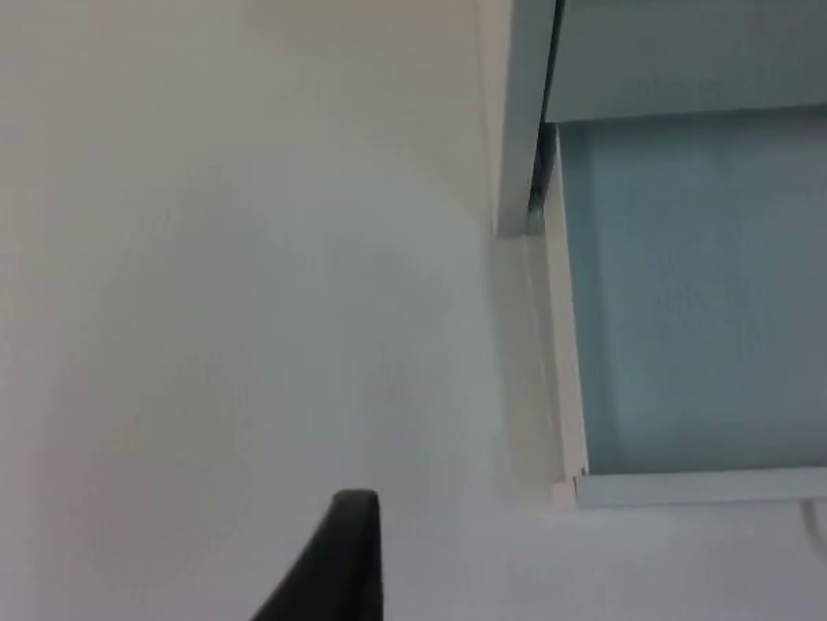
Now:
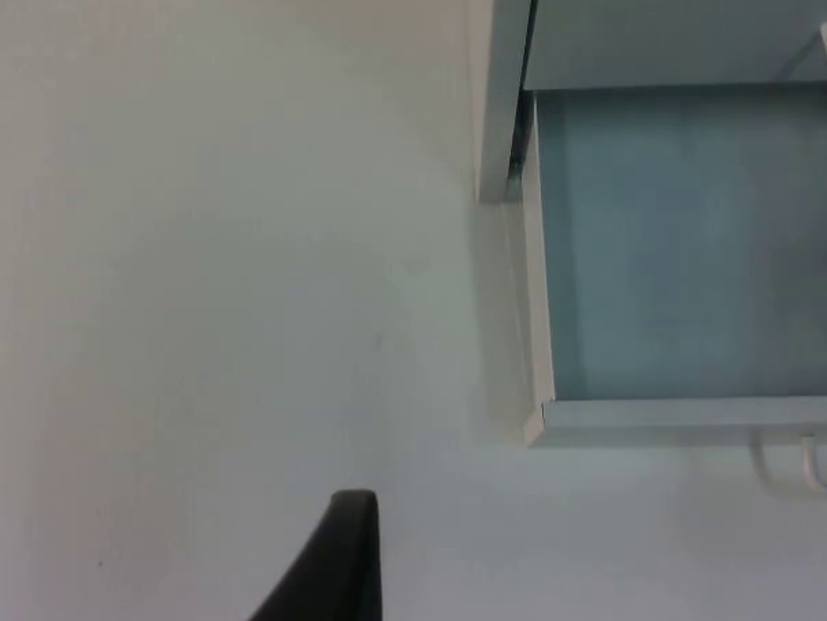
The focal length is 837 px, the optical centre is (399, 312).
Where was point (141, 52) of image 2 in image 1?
[132, 80]
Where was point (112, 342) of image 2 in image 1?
[104, 398]
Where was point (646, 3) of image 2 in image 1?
[685, 28]
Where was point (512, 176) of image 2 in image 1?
[533, 208]
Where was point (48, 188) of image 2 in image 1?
[35, 230]
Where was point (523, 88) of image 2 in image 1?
[545, 119]
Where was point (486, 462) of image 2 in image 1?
[512, 528]
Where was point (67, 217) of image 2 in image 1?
[55, 261]
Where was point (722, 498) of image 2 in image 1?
[773, 566]
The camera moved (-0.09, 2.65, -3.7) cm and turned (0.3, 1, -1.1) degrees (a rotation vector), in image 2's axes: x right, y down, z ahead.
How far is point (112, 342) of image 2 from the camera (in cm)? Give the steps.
Same point in image 1: (104, 398)
Lens distortion: small
With the camera's turn undone = (104, 398) rotated by (-0.3, -1, 1.1) degrees = (86, 397)
Shift in y = 397 - 342 = 55 px
Pixels from centre = 397 - 312 = 85 px
Depth = (focal length * move down - pixels from centre * move ahead) / shift = (837 * 2.65 - 85 * (-3.7)) / 55 = (2218.05 - (-314.5)) / 55 = 2532.55 / 55 = 46.0 cm
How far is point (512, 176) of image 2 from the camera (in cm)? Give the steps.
Same point in image 1: (533, 208)
Lens distortion: small
With the camera's turn undone = (533, 208) rotated by (-0.3, -1, 1.1) degrees = (520, 215)
Shift in y = 215 - 176 = 39 px
Pixels from centre = 215 - 312 = -97 px
Depth = (focal length * move down - pixels from centre * move ahead) / shift = (837 * 2.65 - (-97) * (-3.7)) / 39 = (2218.05 - 358.9) / 39 = 1859.15 / 39 = 47.7 cm
